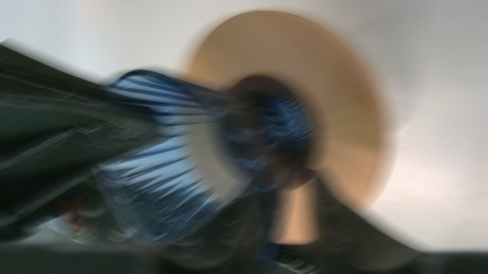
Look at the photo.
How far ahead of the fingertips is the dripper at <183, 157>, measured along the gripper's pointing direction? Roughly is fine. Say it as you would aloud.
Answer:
two centimetres
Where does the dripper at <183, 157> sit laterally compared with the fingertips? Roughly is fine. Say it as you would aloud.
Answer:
five centimetres left
